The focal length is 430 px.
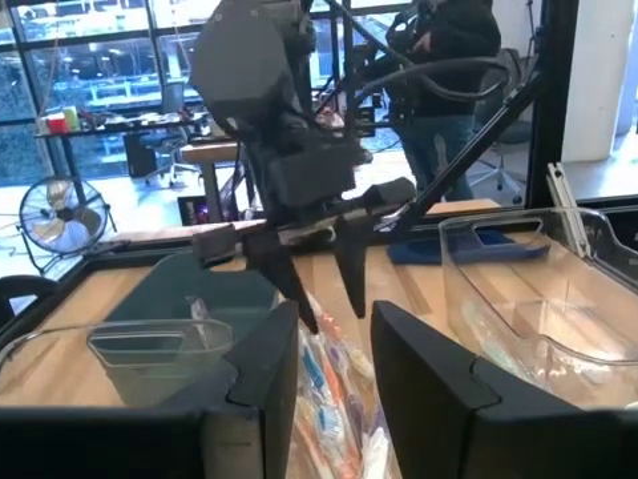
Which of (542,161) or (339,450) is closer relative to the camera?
(339,450)

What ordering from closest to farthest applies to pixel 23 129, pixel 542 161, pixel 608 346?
pixel 608 346
pixel 542 161
pixel 23 129

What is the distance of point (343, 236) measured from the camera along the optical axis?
0.339 meters

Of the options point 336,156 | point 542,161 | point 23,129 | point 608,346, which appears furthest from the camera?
point 23,129

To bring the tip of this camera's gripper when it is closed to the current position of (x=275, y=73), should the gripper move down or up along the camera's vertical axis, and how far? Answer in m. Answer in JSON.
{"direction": "up", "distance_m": 0.124}

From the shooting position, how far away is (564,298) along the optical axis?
1.634 ft

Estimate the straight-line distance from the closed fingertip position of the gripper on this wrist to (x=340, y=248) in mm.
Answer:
235

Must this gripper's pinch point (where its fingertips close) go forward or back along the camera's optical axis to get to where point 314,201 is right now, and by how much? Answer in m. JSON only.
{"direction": "forward", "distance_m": 0.186}

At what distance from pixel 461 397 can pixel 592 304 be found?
1.664 feet

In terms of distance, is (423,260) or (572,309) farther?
(423,260)

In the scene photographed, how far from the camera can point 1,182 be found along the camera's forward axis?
422.8 cm

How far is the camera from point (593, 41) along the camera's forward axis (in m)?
3.342

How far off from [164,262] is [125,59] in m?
4.079

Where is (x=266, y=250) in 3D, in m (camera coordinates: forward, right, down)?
(0.320, -0.039, 0.008)

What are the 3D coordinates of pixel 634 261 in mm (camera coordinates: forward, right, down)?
(482, 346, 24)

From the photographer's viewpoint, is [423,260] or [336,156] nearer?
[336,156]

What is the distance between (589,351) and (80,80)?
4.574 metres

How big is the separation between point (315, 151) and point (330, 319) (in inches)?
9.98

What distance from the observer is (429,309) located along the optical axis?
0.500 metres

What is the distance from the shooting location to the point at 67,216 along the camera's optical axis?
122.30 inches

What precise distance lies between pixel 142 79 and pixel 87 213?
4.839 feet

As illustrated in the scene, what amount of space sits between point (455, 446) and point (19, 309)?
0.676 metres

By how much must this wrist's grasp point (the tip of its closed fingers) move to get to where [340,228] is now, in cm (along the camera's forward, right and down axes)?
(22.7, 1.1, -2.9)

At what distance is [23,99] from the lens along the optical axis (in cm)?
401.6

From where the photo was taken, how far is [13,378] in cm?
43.1

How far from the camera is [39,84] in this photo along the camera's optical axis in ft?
12.859

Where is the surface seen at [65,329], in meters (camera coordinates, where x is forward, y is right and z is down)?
(0.512, -0.311, 0.110)
